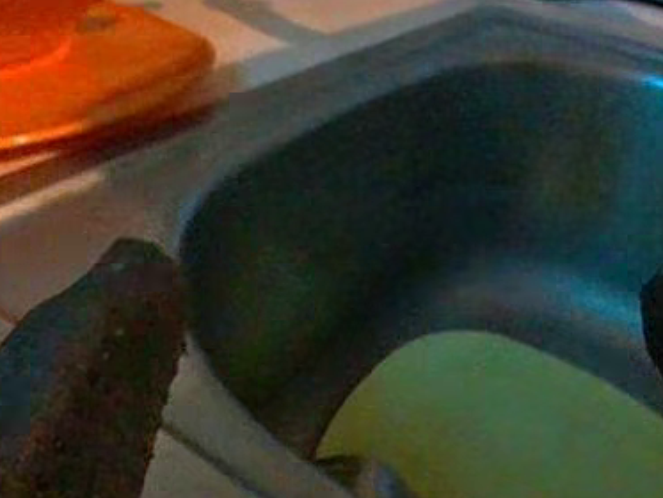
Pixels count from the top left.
[INFO] the spot at [598, 88] compared to the spot at [125, 79], nearer: the spot at [125, 79]
[INFO] the spot at [614, 111] to the spot at [125, 79] straight line: 28.0 centimetres
[INFO] the spot at [230, 433] depth: 15.4 centimetres
[INFO] estimated 3D distance, the spot at [230, 433] to the spot at [77, 109]: 16.3 centimetres
[INFO] the spot at [15, 342] compared to the spot at [77, 109], nearer: the spot at [15, 342]
